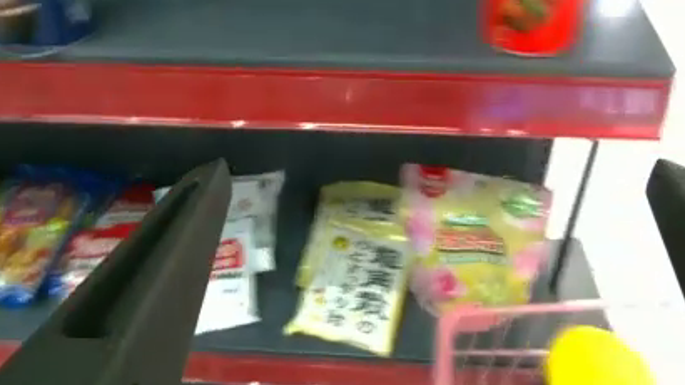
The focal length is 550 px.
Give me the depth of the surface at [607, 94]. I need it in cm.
Somewhere near 34.6 centimeters.
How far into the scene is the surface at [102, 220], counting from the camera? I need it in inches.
Around 32.7 inches.
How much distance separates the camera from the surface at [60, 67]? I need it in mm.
392 millimeters or so.
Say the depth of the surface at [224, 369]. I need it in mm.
The camera is 696 millimeters from the surface at [224, 369].
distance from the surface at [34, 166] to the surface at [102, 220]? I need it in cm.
I get 16.6 centimeters.
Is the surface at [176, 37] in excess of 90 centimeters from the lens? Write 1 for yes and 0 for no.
0
